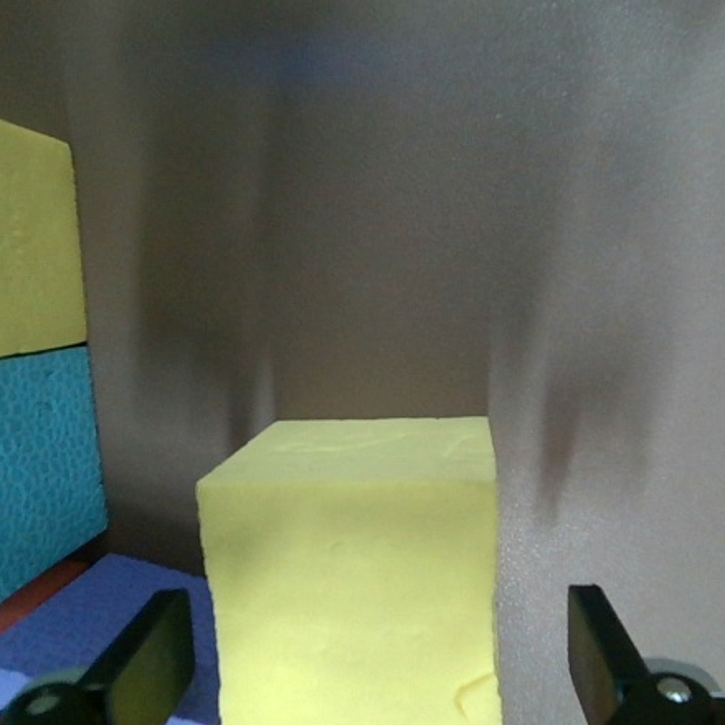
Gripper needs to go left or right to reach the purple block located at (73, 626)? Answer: left
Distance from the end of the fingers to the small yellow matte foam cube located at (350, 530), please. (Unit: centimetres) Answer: 4.3 cm
